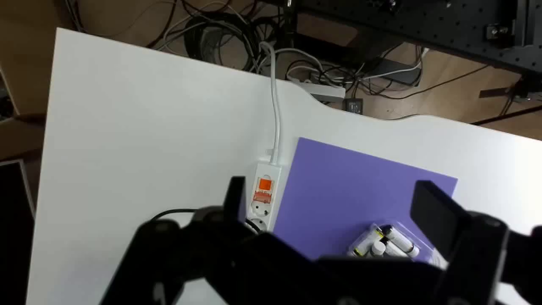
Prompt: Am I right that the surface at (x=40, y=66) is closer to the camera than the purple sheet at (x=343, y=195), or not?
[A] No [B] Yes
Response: A

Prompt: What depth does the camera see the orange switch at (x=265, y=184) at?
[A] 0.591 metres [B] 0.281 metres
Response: A

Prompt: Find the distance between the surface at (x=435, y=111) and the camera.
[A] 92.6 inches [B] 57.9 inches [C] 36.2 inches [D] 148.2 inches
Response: B

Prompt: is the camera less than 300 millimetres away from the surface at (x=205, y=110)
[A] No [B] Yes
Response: A

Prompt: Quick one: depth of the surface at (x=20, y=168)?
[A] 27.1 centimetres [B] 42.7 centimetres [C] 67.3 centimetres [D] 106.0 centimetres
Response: D

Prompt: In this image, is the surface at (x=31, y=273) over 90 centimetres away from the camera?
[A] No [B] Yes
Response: A

